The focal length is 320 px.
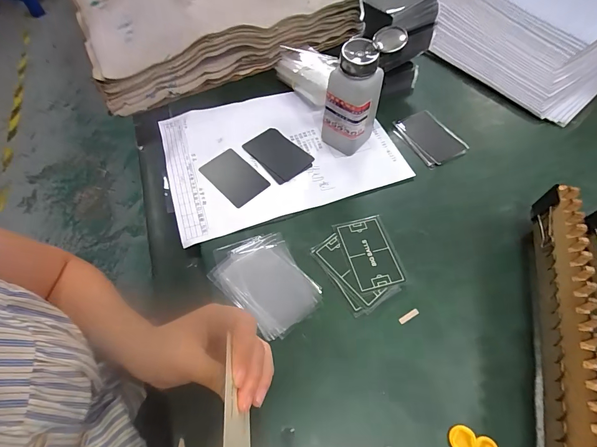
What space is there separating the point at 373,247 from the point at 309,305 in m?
0.098

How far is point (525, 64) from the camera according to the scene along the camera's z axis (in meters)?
0.478

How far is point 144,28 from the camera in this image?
1.512ft

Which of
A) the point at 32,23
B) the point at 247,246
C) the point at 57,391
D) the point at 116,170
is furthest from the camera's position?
the point at 32,23

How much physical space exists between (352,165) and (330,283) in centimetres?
16.7

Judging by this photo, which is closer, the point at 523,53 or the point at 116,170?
the point at 523,53

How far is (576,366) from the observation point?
0.245 meters

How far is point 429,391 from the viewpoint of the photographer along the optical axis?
0.287 m

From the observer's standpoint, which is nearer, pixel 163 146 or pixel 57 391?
pixel 57 391

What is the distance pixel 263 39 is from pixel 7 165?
146.8 cm

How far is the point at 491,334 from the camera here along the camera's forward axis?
1.022 feet

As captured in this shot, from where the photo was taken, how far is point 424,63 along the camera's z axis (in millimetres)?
517

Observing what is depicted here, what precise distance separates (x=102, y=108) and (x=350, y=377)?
1.752 metres

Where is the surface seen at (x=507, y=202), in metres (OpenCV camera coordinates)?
(0.253, -0.026, 0.391)

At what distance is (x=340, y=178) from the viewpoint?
16.21 inches

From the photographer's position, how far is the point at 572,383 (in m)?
0.243

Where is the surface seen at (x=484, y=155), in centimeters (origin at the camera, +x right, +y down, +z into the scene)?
(24.9, -9.1, 43.3)

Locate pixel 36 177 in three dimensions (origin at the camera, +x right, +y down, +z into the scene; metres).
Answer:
(-1.128, -0.200, 1.391)

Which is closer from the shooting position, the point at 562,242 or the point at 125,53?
the point at 562,242

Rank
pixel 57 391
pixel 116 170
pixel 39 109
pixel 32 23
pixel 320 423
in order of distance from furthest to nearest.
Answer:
1. pixel 32 23
2. pixel 39 109
3. pixel 116 170
4. pixel 320 423
5. pixel 57 391

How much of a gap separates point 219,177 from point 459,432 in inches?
14.30

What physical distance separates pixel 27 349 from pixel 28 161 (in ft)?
5.312

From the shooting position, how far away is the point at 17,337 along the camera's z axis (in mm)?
231
